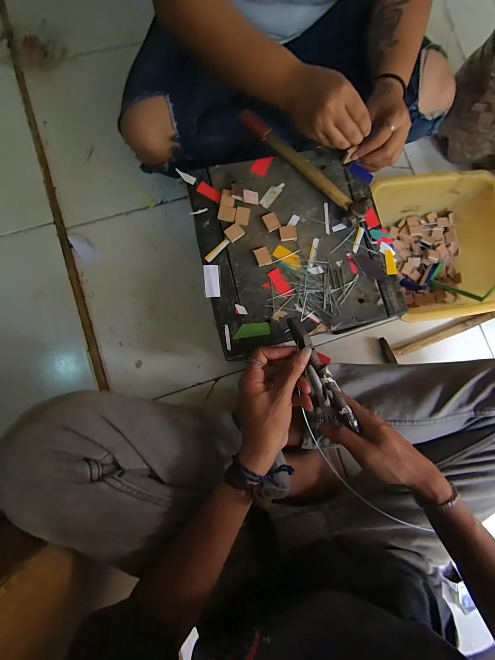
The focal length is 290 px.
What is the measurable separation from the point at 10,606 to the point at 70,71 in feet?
2.98

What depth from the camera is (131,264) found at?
1.987 feet

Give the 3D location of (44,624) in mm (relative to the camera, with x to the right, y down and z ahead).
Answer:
(-188, 273, 266)

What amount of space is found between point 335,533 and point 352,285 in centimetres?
35.1

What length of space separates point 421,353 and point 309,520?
40.0cm

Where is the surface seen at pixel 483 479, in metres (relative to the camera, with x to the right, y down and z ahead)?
(0.338, 0.214, 0.407)

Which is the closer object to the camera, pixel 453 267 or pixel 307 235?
pixel 307 235

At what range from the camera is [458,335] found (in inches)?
24.52

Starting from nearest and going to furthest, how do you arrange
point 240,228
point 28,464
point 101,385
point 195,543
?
point 28,464
point 195,543
point 240,228
point 101,385

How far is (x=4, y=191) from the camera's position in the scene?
575mm

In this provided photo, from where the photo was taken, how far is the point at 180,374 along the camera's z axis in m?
0.58

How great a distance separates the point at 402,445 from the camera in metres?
0.34

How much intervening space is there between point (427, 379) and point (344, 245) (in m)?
0.25

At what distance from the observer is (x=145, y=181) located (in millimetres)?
628

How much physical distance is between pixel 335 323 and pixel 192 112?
1.284ft

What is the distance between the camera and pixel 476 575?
1.023 feet

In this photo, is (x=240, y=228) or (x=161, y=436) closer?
(x=161, y=436)

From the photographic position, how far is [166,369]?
1.912 ft

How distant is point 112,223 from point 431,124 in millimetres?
637

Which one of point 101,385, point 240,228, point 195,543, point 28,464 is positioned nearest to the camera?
point 28,464

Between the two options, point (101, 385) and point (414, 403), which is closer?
point (414, 403)

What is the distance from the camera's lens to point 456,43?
731 mm

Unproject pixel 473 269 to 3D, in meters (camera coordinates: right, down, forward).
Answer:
(0.479, -0.128, 0.606)
